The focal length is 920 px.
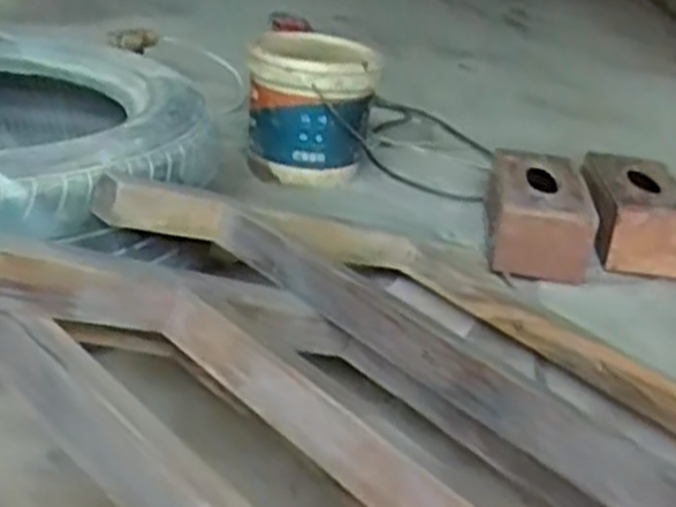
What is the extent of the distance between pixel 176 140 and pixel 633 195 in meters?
0.672

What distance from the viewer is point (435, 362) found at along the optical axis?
708 millimetres

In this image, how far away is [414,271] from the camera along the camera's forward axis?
3.692 ft

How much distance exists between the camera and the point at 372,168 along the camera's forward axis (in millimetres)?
1579

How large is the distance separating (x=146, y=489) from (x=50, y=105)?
110.6cm

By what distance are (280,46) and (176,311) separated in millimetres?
937

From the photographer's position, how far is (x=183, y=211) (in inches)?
35.43

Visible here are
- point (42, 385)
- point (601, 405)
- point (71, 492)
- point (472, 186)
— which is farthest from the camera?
point (472, 186)

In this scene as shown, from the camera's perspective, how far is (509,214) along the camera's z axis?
122.9 centimetres

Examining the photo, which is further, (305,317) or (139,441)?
(305,317)

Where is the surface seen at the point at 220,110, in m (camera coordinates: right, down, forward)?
(-0.256, -0.312, 1.998)

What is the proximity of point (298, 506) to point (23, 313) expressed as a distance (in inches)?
12.85

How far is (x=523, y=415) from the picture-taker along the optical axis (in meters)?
0.648

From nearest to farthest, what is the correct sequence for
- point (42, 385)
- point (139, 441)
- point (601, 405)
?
point (139, 441) → point (42, 385) → point (601, 405)

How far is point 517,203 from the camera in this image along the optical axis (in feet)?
4.047

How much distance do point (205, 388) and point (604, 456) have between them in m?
0.390

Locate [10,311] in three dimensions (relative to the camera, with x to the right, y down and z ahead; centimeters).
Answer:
(-21.3, 3.8, 59.4)

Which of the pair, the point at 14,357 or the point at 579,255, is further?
the point at 579,255

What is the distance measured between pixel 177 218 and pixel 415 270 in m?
0.339

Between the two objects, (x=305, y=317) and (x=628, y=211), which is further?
(x=628, y=211)

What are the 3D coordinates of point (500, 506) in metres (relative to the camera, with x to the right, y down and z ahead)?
(0.148, 0.231, 0.842)

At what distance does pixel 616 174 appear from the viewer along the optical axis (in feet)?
4.636

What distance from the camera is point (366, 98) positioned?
4.923 feet
